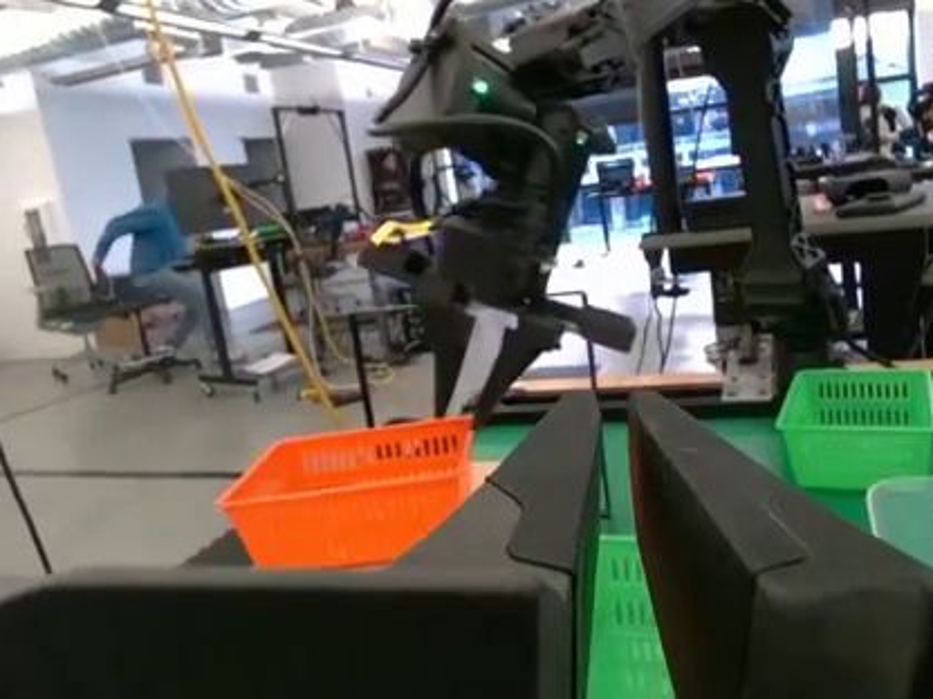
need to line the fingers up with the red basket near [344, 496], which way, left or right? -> left
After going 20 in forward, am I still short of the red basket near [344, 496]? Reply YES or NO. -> NO
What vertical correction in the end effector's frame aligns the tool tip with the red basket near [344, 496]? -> 8.7 in down
